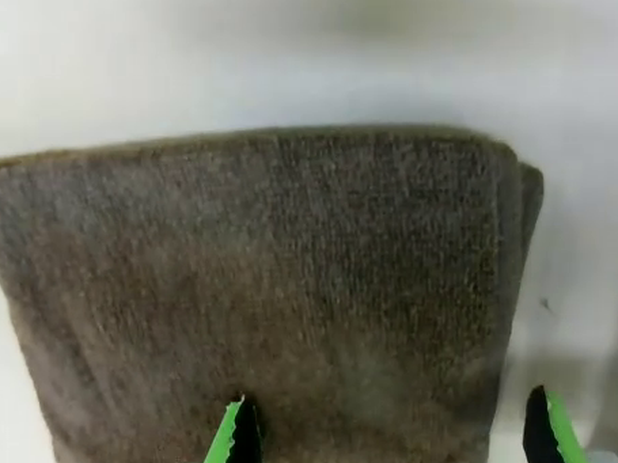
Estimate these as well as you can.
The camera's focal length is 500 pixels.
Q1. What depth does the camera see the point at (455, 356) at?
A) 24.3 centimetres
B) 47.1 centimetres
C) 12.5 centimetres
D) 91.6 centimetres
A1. C) 12.5 centimetres

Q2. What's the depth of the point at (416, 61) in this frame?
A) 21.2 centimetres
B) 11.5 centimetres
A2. B) 11.5 centimetres

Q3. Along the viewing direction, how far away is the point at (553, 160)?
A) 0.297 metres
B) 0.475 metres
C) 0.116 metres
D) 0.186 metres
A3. C) 0.116 metres

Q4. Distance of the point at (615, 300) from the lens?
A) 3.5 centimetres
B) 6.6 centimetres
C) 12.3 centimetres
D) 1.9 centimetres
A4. C) 12.3 centimetres

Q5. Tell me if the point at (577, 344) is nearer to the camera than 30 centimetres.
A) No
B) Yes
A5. B) Yes

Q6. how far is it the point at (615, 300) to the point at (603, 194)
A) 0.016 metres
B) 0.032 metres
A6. B) 0.032 metres

